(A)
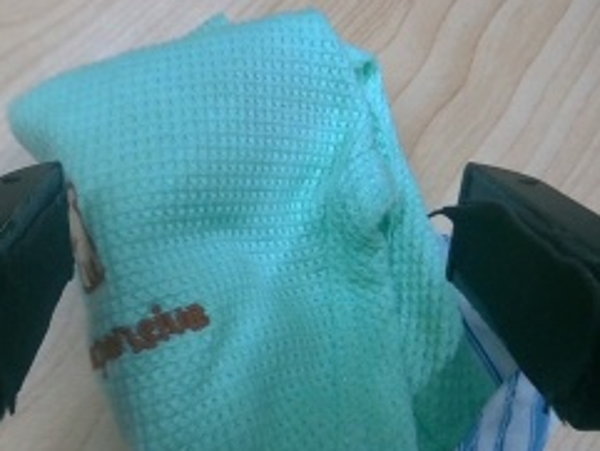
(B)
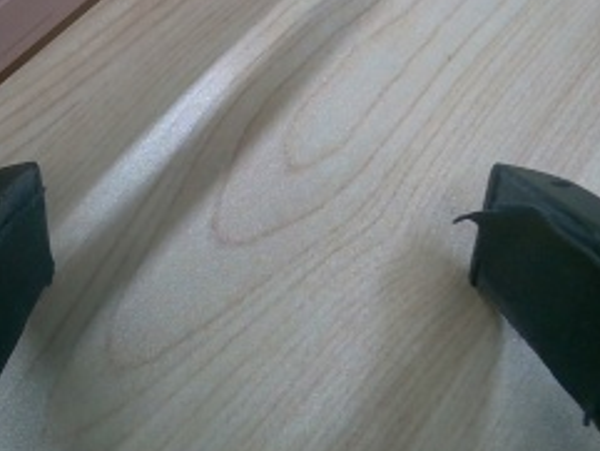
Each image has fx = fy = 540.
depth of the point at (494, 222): 9.1 cm
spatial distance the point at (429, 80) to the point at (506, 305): 5.6 cm
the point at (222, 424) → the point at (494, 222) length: 5.5 cm
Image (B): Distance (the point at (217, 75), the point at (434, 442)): 8.3 cm
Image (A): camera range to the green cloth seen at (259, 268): 11.7 cm
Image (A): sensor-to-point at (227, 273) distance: 11.2 cm
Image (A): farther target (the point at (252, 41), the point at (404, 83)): the point at (404, 83)
